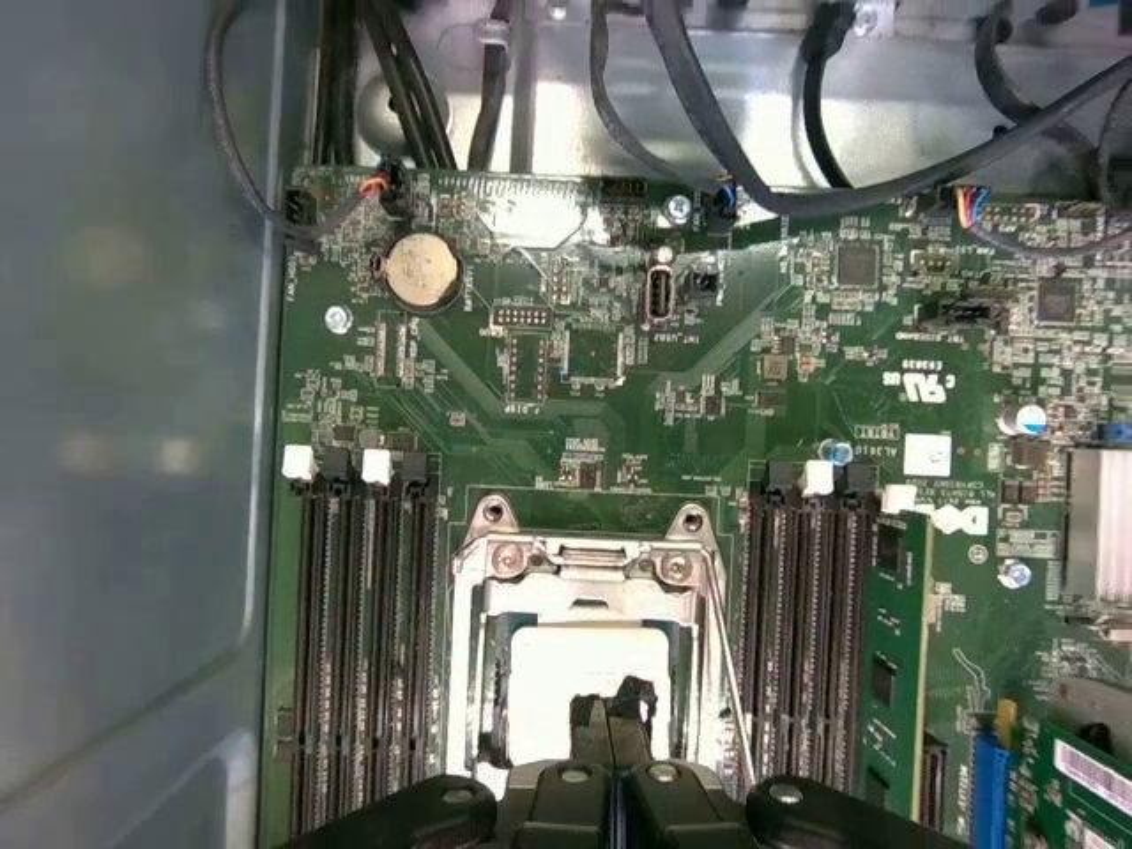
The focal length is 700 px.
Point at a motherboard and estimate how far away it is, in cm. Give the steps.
Position in the image: (623, 432)
Edge pixels: (275, 508), (1114, 510)
Size in the image = √((1114 - 275)² + (510 - 508)²) = 839 px
Physical size ≈ 23.1 cm
Depth = focal length × physical size / size in the image = 700 × 23.1 / 839 = 19.3 cm
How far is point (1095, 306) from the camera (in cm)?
19.9
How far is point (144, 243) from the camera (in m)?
0.137
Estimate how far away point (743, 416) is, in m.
0.199
